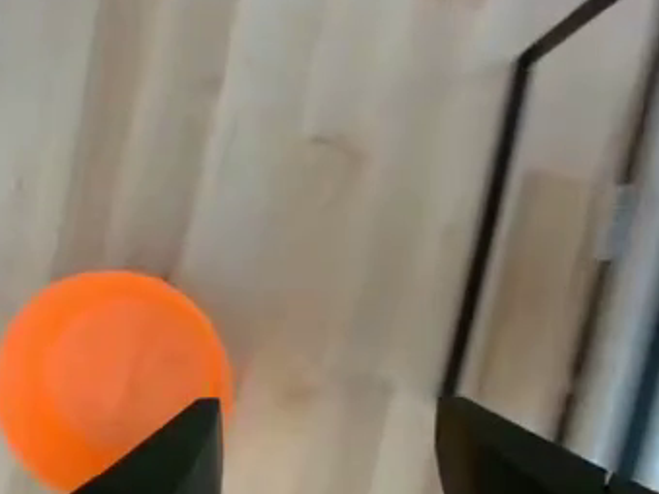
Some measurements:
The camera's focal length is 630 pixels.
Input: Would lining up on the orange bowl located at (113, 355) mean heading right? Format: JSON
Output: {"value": false}
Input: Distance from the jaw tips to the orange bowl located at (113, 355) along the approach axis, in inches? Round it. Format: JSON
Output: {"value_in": 9}
